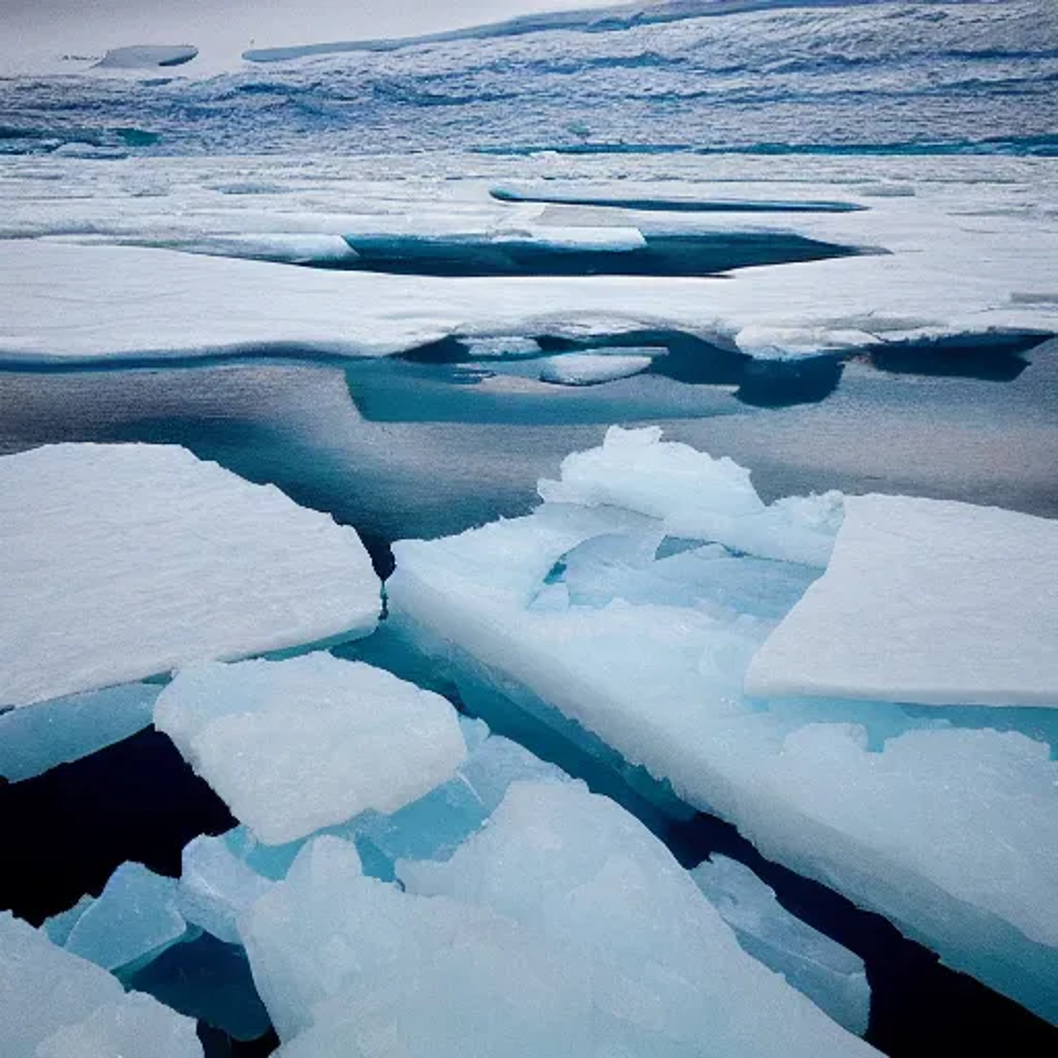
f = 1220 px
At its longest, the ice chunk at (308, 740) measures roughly 3.9 feet.
